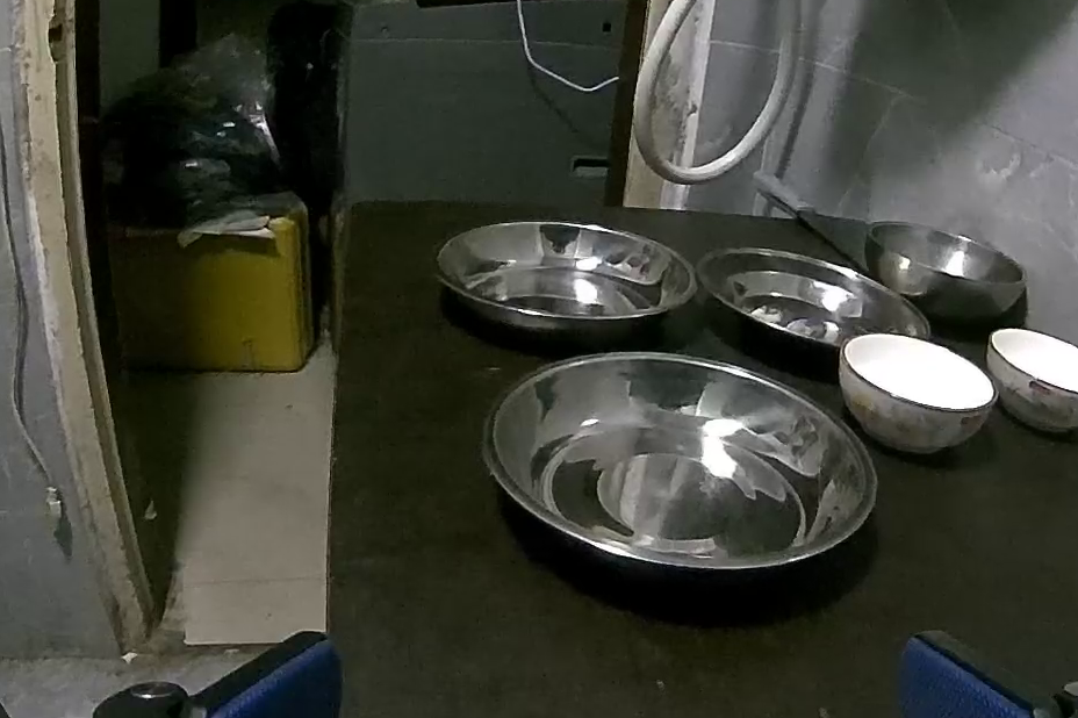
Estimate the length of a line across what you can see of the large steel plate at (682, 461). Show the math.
Actual size ≈ 16.4 cm
Opposite edges: (483, 432), (876, 495)
Size in pixels = √((876 - 483)² + (495 - 432)²) = 398 px
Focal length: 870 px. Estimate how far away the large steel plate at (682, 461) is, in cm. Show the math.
Distance from the camera = focal length · actual size / size in pixels = 870 · 16.4 / 398 = 35.8 cm
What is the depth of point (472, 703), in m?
0.266
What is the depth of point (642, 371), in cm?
42.7
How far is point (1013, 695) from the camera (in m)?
0.105
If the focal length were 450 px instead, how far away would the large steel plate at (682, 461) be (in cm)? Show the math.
Distance from the camera = focal length · actual size / size in pixels = 450 · 16.4 / 398 = 18.5 cm
